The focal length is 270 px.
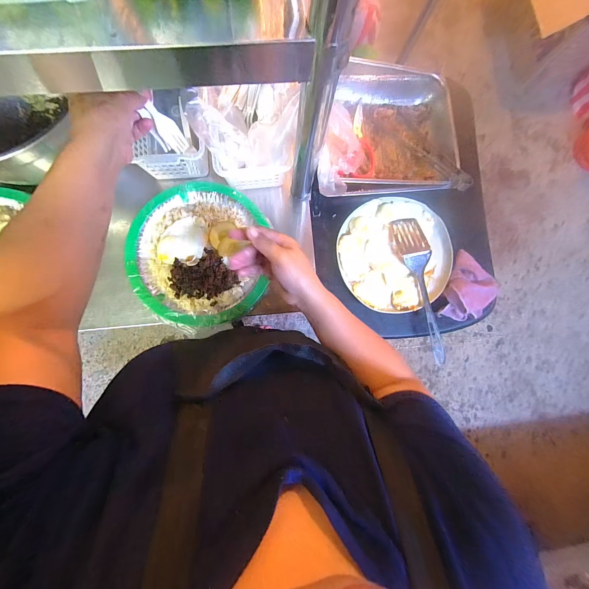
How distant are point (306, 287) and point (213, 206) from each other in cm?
26.2

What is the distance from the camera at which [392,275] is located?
58.2 centimetres

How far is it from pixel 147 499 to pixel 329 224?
21.16 inches

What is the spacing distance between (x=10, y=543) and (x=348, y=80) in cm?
75.5

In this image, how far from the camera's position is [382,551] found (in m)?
0.155

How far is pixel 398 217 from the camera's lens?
23.81 inches

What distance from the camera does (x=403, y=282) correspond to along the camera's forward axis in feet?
1.923

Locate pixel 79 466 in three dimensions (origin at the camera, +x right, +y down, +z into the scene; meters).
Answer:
(-0.131, 0.105, 0.163)

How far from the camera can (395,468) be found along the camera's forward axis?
206 millimetres

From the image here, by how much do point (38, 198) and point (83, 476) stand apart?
26.1cm

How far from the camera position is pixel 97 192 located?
29.2 cm

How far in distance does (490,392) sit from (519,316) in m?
0.429

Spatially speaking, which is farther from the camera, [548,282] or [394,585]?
[548,282]

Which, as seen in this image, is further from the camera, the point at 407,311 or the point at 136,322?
the point at 407,311

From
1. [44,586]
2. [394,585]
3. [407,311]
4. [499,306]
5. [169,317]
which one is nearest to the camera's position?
[44,586]

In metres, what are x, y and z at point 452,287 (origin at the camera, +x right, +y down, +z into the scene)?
(0.338, -0.015, 0.573)

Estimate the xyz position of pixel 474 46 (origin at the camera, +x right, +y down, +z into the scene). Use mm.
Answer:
(977, -1347, 1452)

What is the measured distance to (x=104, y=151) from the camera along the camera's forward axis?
297 mm

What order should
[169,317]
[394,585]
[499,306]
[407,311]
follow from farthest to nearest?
[499,306]
[407,311]
[169,317]
[394,585]

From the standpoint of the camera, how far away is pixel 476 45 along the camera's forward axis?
1.444 meters

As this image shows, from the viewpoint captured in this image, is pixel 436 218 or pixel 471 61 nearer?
pixel 436 218

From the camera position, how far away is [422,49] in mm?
1381
